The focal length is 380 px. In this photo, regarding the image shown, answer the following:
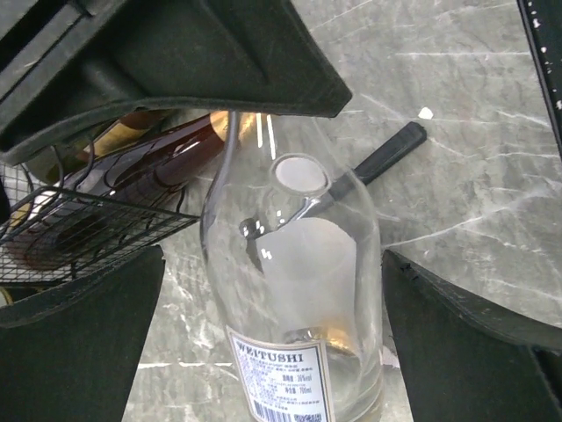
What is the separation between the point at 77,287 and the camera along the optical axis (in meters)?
0.099

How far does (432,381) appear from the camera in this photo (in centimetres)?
9.8

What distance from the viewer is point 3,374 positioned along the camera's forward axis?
66 mm

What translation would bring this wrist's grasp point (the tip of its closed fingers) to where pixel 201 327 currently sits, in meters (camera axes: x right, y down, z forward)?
(-0.068, 0.086, 0.192)

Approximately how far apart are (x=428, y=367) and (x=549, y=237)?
0.587 ft

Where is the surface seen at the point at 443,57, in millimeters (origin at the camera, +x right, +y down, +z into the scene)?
(121, -114, 279)

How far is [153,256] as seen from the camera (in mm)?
139

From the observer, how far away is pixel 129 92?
11.9cm

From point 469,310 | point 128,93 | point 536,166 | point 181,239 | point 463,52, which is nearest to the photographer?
point 469,310

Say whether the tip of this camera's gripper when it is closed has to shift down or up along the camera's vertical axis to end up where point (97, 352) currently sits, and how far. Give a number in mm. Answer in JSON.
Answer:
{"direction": "down", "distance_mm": 19}

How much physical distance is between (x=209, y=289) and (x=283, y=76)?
0.247m

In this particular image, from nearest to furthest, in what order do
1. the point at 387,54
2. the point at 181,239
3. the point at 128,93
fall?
1. the point at 128,93
2. the point at 387,54
3. the point at 181,239

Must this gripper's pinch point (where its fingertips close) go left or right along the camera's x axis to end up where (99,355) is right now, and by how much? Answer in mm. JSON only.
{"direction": "left", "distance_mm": 44}

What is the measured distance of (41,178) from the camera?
0.416 meters

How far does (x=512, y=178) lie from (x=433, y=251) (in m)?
0.068

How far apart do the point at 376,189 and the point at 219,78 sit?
0.181m

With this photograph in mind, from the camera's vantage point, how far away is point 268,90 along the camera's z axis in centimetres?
14.0

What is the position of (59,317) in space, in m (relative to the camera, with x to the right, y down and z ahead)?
(-0.048, 0.023, 0.082)

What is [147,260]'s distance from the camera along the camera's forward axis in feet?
0.437

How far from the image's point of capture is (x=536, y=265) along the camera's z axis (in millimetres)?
228

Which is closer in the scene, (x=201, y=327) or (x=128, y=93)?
(x=128, y=93)

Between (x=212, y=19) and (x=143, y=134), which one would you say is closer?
(x=212, y=19)

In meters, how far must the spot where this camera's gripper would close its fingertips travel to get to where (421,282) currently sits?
0.061

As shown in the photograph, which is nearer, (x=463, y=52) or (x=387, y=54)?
(x=463, y=52)

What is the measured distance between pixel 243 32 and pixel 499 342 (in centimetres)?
11.9

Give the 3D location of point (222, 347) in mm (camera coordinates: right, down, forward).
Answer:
(-50, 118, 327)

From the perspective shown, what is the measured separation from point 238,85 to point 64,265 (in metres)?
0.359
